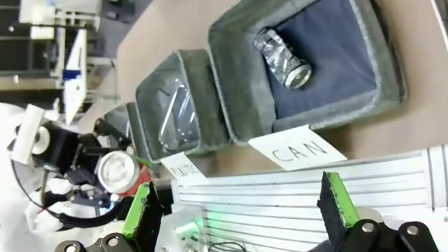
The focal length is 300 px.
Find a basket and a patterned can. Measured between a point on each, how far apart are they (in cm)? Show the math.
Basket: at (378, 35), depth ≈ 31.6 cm
Patterned can: at (282, 58), depth ≈ 46.4 cm
Gap in the image plane ≈ 9.2 cm
Depth gap = 46.4 - 31.6 = 14.8 cm
Total distance = √(gap in the image plane² + depth gap²) = √(9.2² + 14.8²) = 17.4 cm
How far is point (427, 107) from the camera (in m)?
0.324
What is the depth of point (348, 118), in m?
0.328
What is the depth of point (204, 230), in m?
1.019
